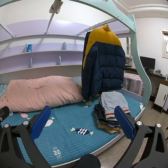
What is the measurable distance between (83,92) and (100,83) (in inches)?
8.17

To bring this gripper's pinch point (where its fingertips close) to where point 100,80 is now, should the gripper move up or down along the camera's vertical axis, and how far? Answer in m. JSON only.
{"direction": "up", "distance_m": 0.072}

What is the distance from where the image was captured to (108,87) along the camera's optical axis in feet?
3.147

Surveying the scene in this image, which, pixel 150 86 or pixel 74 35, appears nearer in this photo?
pixel 150 86

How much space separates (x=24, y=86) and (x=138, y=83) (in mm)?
1495

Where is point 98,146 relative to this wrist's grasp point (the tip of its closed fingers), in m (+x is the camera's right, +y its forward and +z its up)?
(0.107, 0.283, -0.382)

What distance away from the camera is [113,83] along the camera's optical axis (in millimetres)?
960

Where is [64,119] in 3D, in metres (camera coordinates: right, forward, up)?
(-0.182, 0.672, -0.328)

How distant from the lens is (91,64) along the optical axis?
0.756 meters

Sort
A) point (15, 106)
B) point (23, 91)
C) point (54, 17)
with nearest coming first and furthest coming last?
point (15, 106)
point (23, 91)
point (54, 17)

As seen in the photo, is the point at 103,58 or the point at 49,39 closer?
the point at 103,58

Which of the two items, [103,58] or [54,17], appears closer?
[103,58]

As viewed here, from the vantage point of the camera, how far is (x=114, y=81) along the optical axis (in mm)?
958

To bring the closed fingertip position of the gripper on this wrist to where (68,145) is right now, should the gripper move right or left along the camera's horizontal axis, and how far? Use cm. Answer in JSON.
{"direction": "left", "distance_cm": 10.1}

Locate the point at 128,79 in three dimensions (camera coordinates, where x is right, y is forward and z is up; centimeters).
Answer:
(68.5, 109.3, 7.3)

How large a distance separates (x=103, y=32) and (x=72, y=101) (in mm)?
864

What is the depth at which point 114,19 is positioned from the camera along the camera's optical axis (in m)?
0.571

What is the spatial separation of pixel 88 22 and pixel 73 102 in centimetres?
169.7

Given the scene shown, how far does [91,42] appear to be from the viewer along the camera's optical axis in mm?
731

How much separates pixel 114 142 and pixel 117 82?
715 millimetres

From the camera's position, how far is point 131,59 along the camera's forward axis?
1947 millimetres

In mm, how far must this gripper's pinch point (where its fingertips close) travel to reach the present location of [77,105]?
831

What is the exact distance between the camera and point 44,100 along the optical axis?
0.761 metres

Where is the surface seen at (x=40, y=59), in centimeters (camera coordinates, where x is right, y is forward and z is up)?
(-72.2, 113.8, 40.6)

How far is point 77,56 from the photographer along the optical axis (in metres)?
1.482

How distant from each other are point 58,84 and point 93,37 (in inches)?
25.96

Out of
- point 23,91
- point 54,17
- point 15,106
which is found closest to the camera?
point 15,106
